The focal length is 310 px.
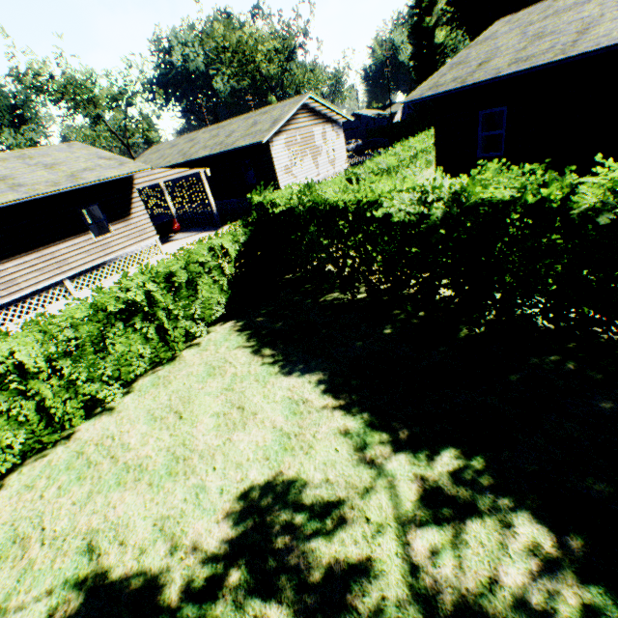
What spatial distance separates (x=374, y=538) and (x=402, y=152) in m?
19.2

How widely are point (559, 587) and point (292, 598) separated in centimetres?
266

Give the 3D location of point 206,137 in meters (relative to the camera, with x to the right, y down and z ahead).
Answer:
(-8.74, -14.57, 26.27)

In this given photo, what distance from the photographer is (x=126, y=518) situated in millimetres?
4547

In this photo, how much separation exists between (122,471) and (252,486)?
249 cm

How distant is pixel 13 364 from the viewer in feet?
17.7

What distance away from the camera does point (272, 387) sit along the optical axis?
6281 mm

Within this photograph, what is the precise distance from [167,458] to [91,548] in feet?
4.64

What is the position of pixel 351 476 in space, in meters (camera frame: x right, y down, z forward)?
(0.59, 2.36, 4.35)

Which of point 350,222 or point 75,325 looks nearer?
point 75,325

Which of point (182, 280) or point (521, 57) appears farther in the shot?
point (521, 57)

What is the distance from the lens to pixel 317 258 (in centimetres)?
845

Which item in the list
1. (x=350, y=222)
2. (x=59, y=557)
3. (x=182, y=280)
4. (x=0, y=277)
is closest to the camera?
(x=59, y=557)

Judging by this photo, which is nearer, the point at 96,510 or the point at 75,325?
the point at 96,510

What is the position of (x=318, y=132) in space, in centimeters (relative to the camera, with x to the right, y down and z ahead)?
(73, -1397, 2450)

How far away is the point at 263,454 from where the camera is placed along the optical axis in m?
4.98

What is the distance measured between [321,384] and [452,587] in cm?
343

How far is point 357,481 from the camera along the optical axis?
4270mm

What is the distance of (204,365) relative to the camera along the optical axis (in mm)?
7492

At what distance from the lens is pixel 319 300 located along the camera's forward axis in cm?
906

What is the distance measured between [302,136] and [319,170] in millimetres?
2955

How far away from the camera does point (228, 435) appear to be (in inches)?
216

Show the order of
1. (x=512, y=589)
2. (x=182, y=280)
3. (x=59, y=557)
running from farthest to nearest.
(x=182, y=280) → (x=59, y=557) → (x=512, y=589)
